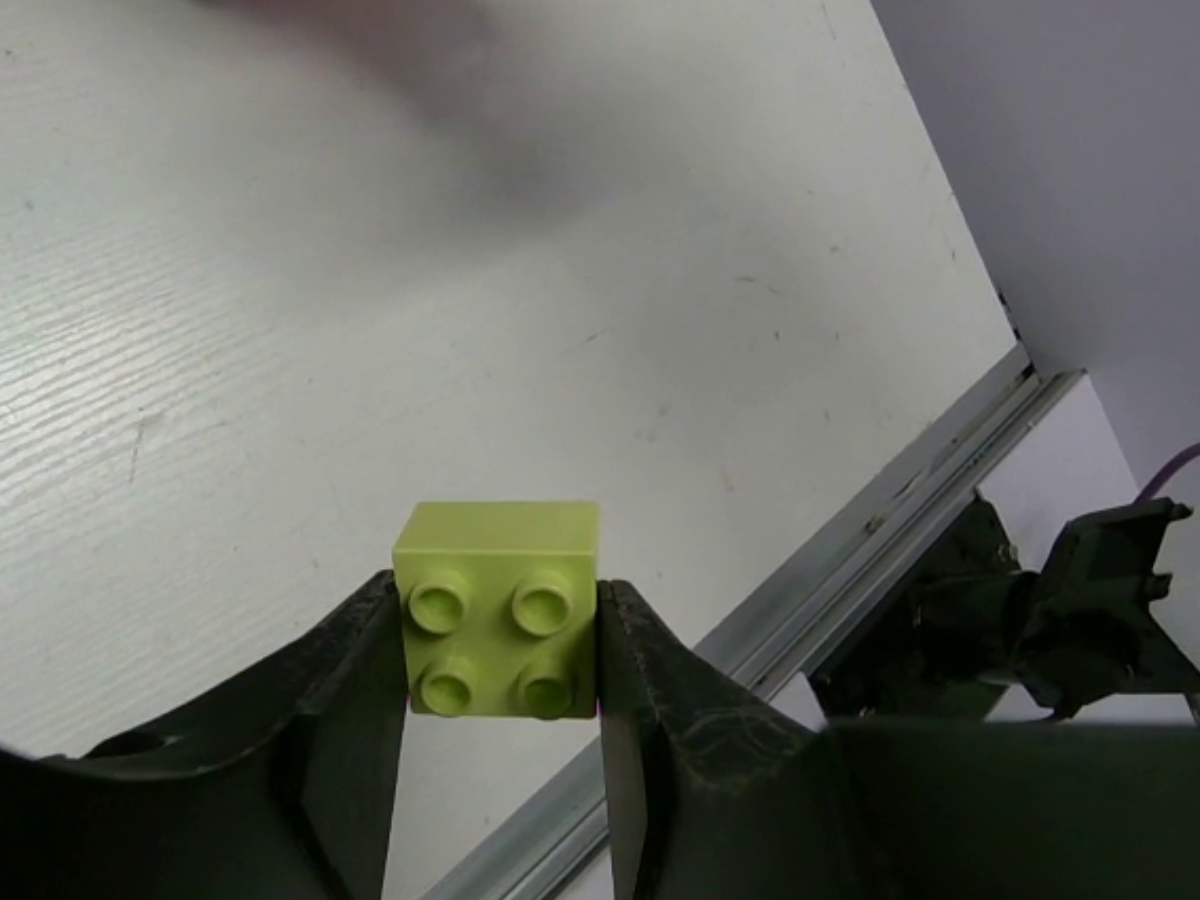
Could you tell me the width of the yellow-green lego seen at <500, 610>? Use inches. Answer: 1.2
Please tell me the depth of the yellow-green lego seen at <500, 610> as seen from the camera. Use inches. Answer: 5.2
